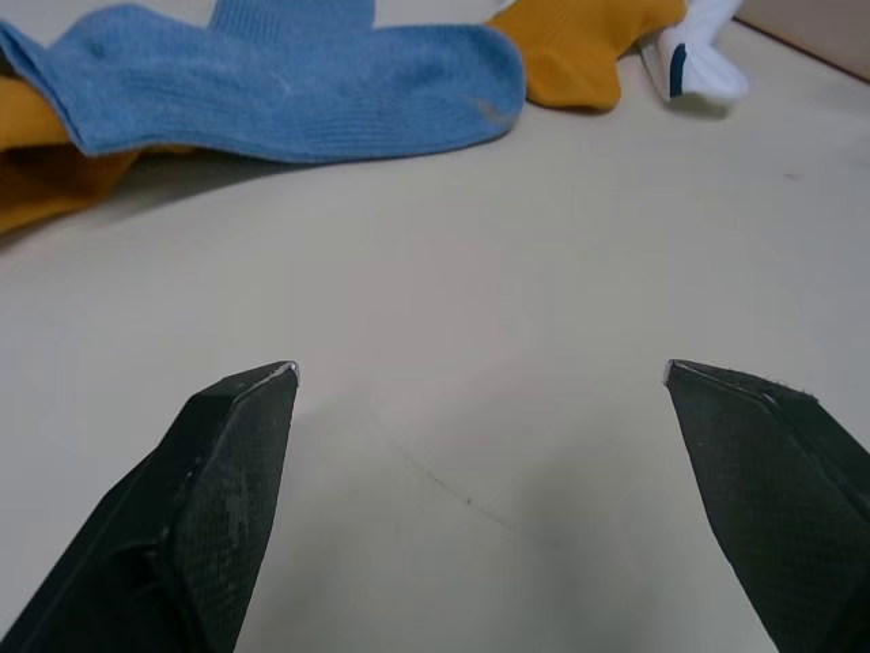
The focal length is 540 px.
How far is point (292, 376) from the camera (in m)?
0.10
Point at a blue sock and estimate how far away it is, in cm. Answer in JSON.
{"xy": [133, 78], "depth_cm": 16.7}
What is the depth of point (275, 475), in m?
0.09
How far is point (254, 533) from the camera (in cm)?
7.9
